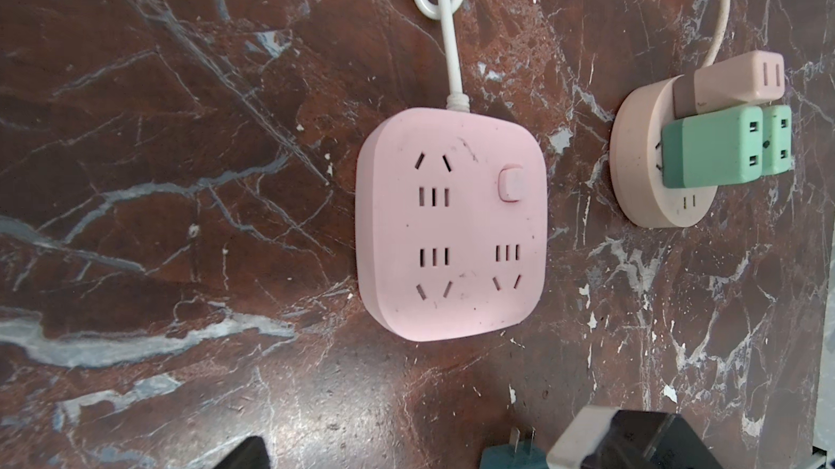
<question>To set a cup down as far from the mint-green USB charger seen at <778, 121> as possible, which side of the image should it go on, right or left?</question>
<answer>left</answer>
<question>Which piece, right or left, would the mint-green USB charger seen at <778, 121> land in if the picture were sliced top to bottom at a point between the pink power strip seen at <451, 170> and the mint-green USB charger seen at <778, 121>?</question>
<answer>right</answer>
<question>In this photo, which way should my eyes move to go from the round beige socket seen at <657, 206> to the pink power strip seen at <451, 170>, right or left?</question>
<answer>left</answer>
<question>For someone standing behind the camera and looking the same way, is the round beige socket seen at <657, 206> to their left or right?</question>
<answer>right</answer>
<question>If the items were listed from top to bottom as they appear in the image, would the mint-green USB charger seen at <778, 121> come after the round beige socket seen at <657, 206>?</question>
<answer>no</answer>
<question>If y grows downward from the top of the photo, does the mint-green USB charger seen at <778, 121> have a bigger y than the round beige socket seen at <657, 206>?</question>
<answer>no</answer>
